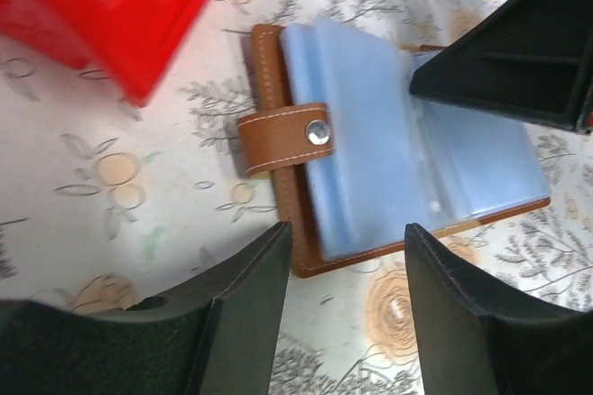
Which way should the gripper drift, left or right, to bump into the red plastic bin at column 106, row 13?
Left.

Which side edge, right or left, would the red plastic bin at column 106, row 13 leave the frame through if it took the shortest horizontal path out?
Left.

